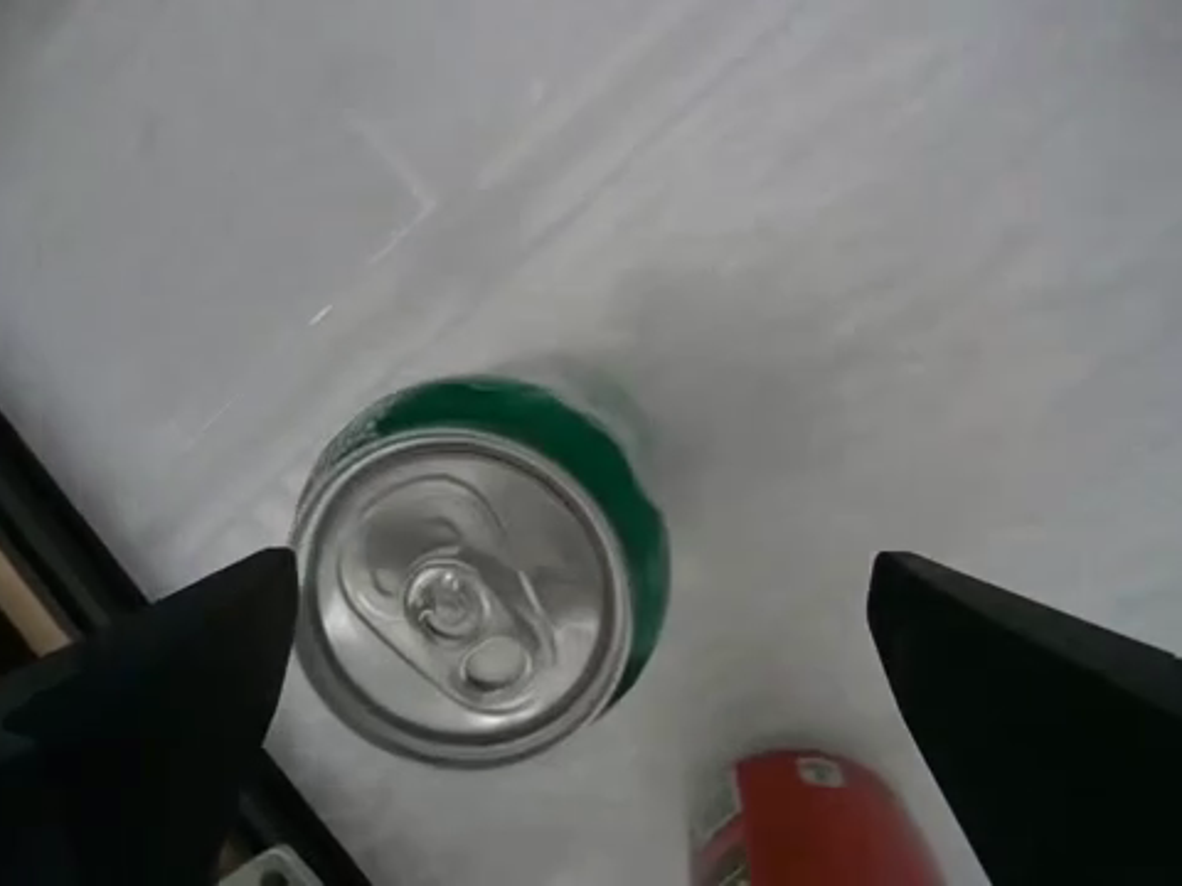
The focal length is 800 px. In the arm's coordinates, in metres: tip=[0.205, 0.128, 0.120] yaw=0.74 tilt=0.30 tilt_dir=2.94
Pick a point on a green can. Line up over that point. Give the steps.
Green can: pixel (459, 599)
Where the gripper would land: (560, 575)
Error right in the image ≈ -0.015 m
Error up in the image ≈ -0.004 m
Image right, in the arm's axes = (cos(yaw), sin(yaw)) = (cos(0.74), sin(0.74)) = (0.738, 0.674)
Image up, in the arm's axes = (-sin(yaw), cos(yaw)) = (-0.674, 0.738)
Move = error right × image right + error up × image up = -0.015 × (0.738, 0.674) + (-0.004) × (-0.674, 0.738) = (-0.008, -0.013) m
Goal = tip + move = (0.205, 0.128) + (-0.008, -0.013) = (0.197, 0.115) m
Distance to move = √((-0.008)² + (-0.013)²) = 0.015 m
Lined up before moving (within 0.02 m)? 0.015 < 0.02, so yes
